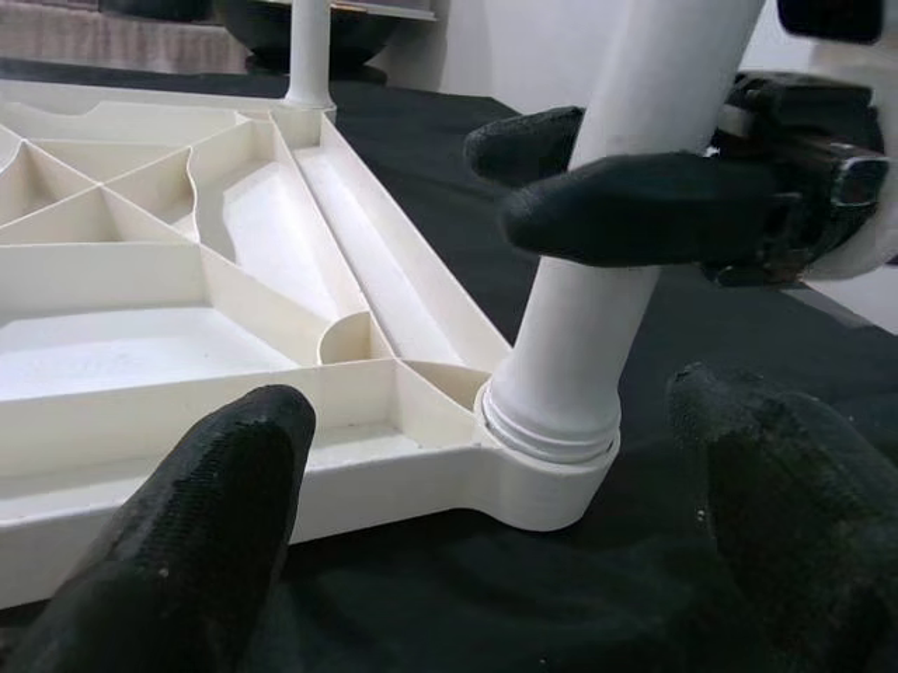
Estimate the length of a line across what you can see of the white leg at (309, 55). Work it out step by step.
True size ≈ 3.6 cm
Opposite edges: (291, 55), (329, 55)
Size in pixels = 329 − 291 = 38 px
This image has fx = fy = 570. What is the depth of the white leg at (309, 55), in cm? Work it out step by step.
Depth = focal length × true size ÷ size in pixels = 570 × 3.6 ÷ 38 = 54.0 cm
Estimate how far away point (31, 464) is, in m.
0.181
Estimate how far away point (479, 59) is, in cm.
98.2
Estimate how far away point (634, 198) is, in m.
0.132
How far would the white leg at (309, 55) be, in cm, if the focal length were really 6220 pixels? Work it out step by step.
Depth = focal length × true size ÷ size in pixels = 6220 × 3.6 ÷ 38 = 589.3 cm
